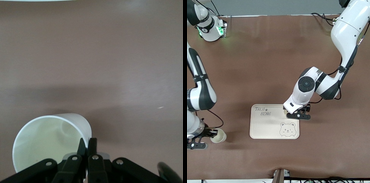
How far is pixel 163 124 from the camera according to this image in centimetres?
25.7

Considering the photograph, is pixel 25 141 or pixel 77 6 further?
pixel 77 6

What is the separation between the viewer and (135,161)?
26.1 cm

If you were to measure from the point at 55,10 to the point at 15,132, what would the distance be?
0.242 metres

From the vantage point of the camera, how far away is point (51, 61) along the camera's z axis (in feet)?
0.908

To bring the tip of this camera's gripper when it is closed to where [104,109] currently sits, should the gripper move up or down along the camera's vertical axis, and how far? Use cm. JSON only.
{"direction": "up", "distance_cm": 2.8}

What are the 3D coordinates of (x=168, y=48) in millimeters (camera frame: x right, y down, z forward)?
(140, -77, 259)

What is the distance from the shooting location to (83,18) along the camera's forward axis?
0.273 meters

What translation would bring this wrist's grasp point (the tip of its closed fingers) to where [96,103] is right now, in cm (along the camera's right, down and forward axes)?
(1.2, -3.9, 10.5)

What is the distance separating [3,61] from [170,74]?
0.310m

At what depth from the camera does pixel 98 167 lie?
0.101 m

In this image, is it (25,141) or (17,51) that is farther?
(17,51)

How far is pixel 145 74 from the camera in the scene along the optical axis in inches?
10.32

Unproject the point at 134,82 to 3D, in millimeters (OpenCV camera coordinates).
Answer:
(78, -16, 263)

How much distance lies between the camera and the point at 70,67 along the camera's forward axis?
0.274 m

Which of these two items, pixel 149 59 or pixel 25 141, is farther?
pixel 149 59

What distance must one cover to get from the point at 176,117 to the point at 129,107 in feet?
0.283

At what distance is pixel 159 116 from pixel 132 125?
51mm

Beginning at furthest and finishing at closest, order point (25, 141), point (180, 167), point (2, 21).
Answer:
point (2, 21)
point (180, 167)
point (25, 141)

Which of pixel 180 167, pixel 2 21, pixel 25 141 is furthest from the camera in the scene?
pixel 2 21

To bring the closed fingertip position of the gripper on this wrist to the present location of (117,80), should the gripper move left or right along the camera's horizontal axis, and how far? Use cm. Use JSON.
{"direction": "right", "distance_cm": 5.1}

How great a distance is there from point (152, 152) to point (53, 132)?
7.00 inches

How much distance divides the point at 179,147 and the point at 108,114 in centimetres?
14.1

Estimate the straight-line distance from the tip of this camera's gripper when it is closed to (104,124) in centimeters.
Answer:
10.6

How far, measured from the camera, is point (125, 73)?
26.5cm

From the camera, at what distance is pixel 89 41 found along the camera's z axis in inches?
10.69

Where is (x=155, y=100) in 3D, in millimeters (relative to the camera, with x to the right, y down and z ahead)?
(115, 15, 260)
